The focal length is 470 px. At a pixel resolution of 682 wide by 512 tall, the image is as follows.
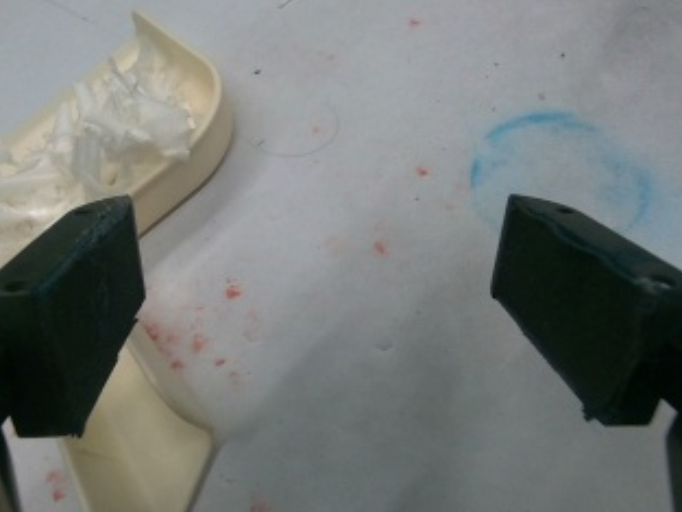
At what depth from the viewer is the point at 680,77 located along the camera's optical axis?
15.0cm

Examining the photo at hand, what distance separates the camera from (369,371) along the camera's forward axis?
0.401 feet

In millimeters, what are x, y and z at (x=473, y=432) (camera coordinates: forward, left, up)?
(112, -30, -41)

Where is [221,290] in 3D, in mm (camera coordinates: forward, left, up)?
(141, 37, -11)

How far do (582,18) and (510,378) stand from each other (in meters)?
0.130

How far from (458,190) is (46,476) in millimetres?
141

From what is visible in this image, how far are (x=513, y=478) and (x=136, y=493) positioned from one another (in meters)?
0.091

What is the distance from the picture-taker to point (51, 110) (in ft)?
0.649

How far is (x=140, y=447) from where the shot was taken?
121 mm

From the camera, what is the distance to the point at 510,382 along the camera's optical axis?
0.380 ft

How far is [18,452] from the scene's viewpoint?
12.4cm

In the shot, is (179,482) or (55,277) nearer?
(55,277)

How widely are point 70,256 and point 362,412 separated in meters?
0.077

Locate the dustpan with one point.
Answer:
(197, 101)

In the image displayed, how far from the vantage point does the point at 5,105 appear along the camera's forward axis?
0.212 meters

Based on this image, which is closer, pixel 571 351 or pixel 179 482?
pixel 571 351

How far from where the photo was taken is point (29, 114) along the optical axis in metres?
0.204

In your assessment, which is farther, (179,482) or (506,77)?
(506,77)
